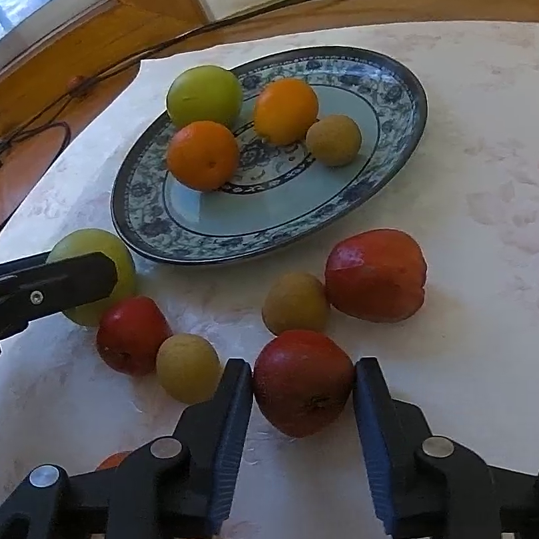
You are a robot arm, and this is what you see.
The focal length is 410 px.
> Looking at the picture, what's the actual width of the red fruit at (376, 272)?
3.2 cm.
